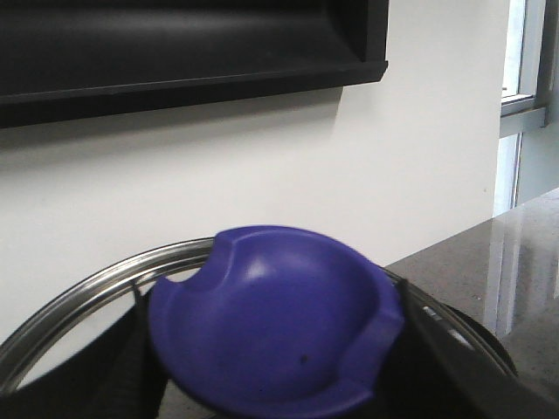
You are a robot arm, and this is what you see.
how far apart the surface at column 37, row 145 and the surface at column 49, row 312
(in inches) 10.6
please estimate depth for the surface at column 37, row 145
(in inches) 14.8
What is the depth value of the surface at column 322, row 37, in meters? 0.467
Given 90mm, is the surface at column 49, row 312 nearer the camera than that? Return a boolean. False
